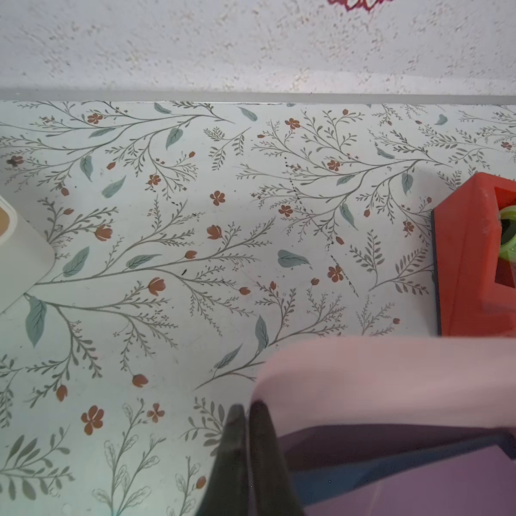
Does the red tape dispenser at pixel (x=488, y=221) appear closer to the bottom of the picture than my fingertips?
No.
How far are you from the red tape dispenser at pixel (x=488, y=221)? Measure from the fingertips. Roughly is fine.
267 mm.
